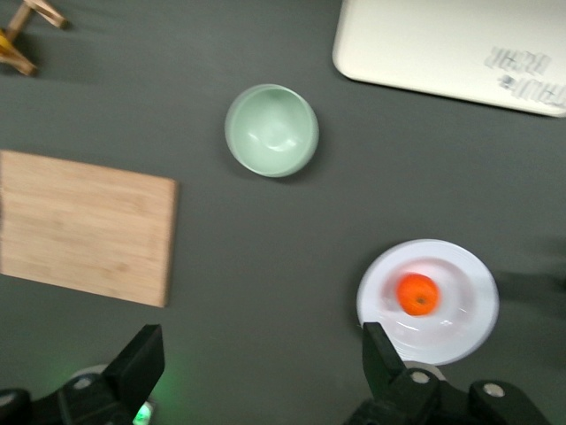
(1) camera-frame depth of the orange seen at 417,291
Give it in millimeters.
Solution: 544 millimetres.
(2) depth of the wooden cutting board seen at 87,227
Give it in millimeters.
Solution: 626 millimetres.
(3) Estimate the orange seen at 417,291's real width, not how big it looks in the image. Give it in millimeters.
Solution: 67 millimetres.
